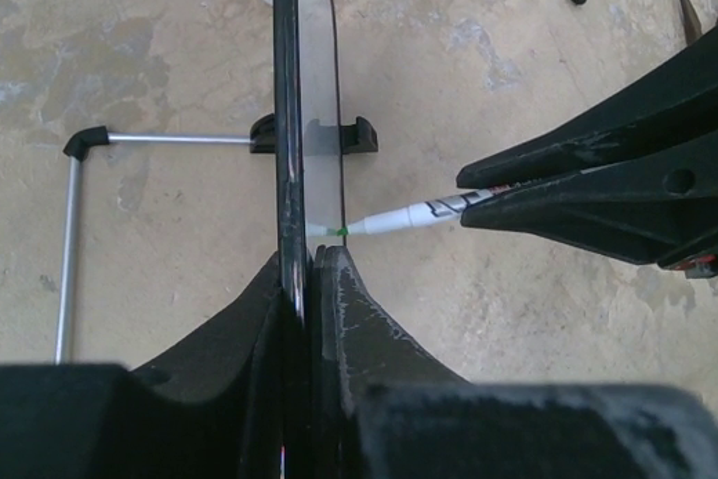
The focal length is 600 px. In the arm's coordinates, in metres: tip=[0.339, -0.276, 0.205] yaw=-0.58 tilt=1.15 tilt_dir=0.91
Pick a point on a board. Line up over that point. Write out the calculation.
Board: pixel (303, 31)
Spot straight below the gripper: (261, 305)
Offset right in the picture ≈ -0.007 m (as if seen from straight overhead; perspective puts the point's pixel right of the landing spot)
Offset up in the picture ≈ 0.049 m
Picture right, in the arm's axes = (cos(yaw), sin(yaw)) = (cos(-0.58), sin(-0.58)) = (0.836, -0.548)
Picture up, in the arm's axes = (-sin(yaw), cos(yaw)) = (0.548, 0.836)
Move = offset right × picture right + offset up × picture up = -0.007 × (0.836, -0.548) + 0.049 × (0.548, 0.836) = (0.021, 0.045) m
Goal = tip + move = (0.339, -0.276) + (0.021, 0.045) = (0.360, -0.231) m
Distance to move = √(0.021² + 0.045²) = 0.050 m
Lined up before moving (within 0.02 m)? 0.050 ≥ 0.02, so no
